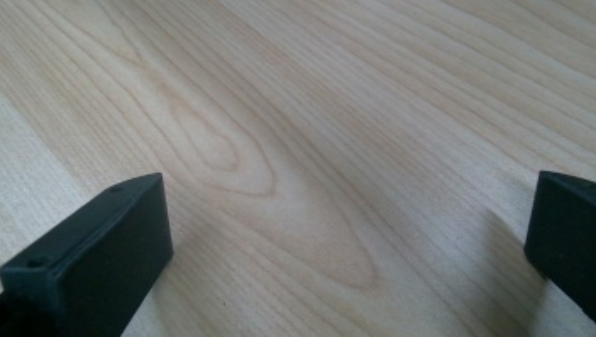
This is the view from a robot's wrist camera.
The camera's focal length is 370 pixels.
Q1. Measure how far point (557, 126) and point (49, 34) are from each other. (in m) Leave out the unit.
A1. 0.227

Q2. Measure how far point (483, 87) and point (329, 95) are from each other. (in m) Leave out the unit.
A2. 0.068

Q3. Measure how far point (214, 85) and point (435, 121) are from each other. (in m) Leave out the unit.
A3. 0.093

Q4. depth of point (188, 204)
(in m) Leave out the unit.
A4. 0.132

Q5. I want to know how far point (214, 85) is from the camera. (in m) Leave out the unit.
A5. 0.156

Q6. Camera distance of point (483, 87) in m? Leave out the unit.
A6. 0.156

Q7. how about point (49, 34), is it farther than 0.08 metres from the camera
True or false?
A7. True.

Q8. Is point (557, 126) more than 0.4 metres from where the picture was taken? True or false?
A8. False.

